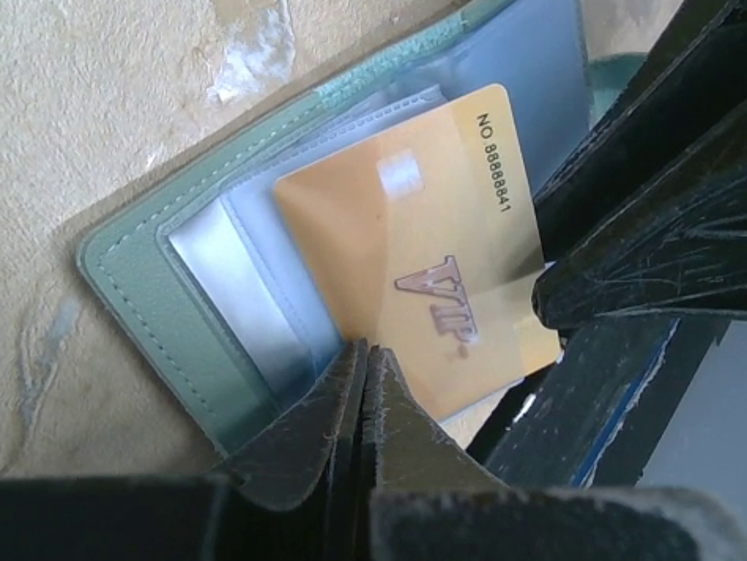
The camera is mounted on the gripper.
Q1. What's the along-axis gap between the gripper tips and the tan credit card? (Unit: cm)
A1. 1.8 centimeters

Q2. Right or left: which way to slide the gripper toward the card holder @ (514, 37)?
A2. right

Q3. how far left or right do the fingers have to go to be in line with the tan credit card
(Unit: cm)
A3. right 1.1 centimeters

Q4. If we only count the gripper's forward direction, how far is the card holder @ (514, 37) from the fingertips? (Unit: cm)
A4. 6.9 centimeters

